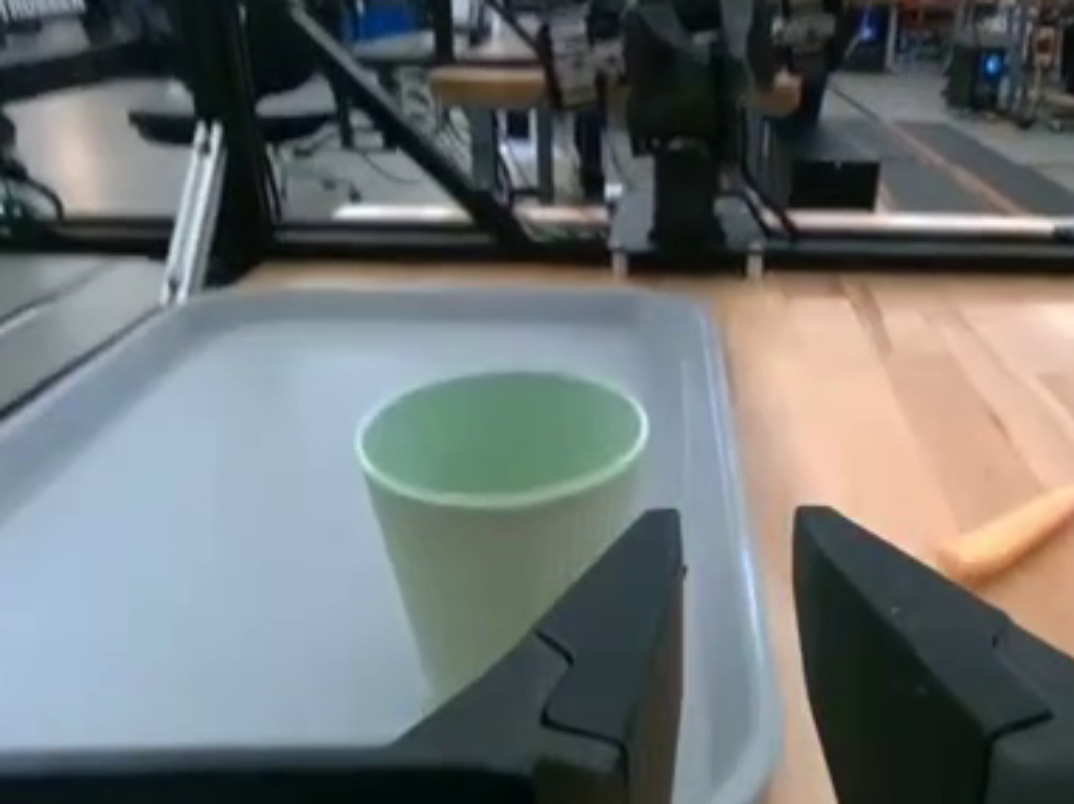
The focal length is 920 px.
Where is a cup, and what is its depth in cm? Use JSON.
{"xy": [501, 454], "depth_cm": 29.2}
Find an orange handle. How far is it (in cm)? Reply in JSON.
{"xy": [988, 549], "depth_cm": 36.7}
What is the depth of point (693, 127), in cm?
69.4
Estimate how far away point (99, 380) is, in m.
0.497
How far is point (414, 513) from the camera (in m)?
0.238
